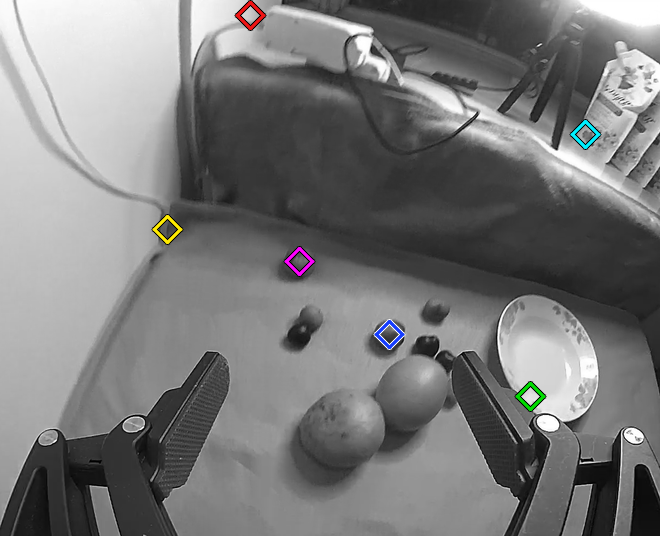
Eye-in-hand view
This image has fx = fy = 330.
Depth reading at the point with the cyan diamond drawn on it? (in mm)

approximately 415 millimetres

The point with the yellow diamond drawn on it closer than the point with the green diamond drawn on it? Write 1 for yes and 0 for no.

0

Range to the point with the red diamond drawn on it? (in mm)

approximately 366 millimetres

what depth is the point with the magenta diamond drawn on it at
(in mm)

approximately 367 millimetres

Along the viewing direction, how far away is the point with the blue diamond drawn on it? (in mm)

approximately 331 millimetres

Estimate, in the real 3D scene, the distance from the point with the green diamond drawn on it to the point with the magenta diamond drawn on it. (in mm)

approximately 310 millimetres

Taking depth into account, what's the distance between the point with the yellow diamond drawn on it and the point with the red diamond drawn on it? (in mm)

approximately 325 millimetres

